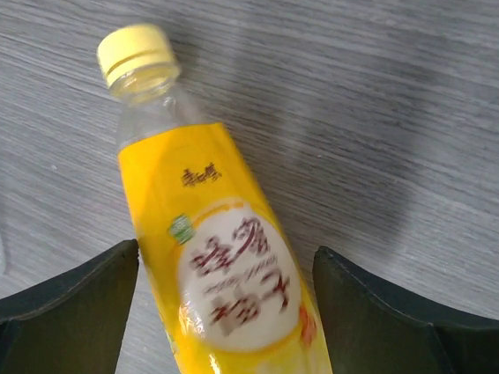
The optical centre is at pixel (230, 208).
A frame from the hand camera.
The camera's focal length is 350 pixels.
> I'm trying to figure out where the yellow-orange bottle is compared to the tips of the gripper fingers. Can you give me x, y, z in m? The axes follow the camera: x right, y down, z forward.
(0.006, 0.023, -0.019)
